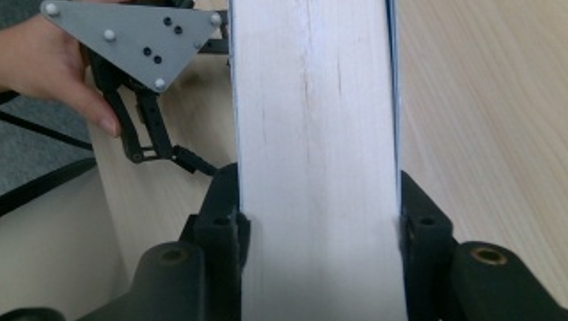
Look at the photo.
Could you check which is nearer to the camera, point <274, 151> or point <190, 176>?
Point <274, 151> is nearer.
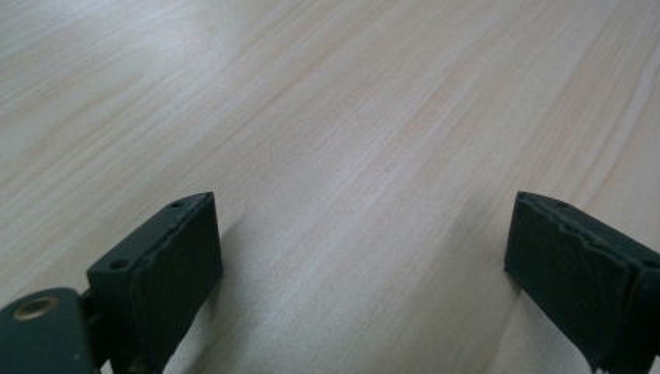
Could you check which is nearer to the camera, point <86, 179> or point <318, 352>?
Point <318, 352> is nearer.
